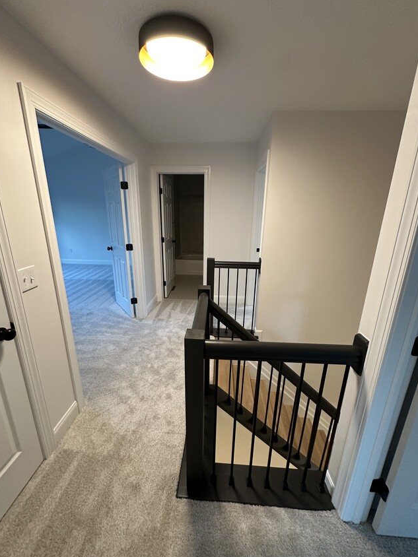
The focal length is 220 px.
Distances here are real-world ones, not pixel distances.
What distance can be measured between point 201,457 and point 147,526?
0.38 m

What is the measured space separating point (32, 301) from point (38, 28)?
1.48 m

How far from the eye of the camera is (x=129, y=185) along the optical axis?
2688 mm

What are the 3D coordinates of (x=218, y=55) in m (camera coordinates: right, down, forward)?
(0.06, -1.40, 1.35)

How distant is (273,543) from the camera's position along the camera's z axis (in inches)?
37.8

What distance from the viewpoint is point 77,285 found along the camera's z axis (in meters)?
4.48

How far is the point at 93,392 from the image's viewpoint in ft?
6.04

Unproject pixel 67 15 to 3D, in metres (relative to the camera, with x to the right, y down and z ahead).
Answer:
(-0.71, -1.32, 1.07)

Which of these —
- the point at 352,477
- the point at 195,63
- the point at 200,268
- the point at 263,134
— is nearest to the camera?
the point at 352,477

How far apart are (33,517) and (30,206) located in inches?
61.1

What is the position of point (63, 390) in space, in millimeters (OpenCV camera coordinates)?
(-983, 752, 1458)

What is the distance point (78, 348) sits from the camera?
7.99 feet

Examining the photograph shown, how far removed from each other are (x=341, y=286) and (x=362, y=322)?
1842mm

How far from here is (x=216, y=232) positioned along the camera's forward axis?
3.59 metres

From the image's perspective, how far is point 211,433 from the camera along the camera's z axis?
59.5 inches

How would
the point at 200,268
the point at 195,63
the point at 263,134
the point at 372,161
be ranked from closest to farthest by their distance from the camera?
the point at 195,63 → the point at 372,161 → the point at 263,134 → the point at 200,268

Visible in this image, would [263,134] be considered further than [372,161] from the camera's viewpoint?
Yes

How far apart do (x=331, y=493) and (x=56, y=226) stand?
24.8 feet

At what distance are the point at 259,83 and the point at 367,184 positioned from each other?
5.00 feet

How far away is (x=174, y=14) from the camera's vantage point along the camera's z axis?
3.48 ft

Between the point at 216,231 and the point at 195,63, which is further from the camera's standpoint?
the point at 216,231

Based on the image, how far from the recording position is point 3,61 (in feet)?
3.32

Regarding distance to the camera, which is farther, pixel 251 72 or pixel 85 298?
pixel 85 298
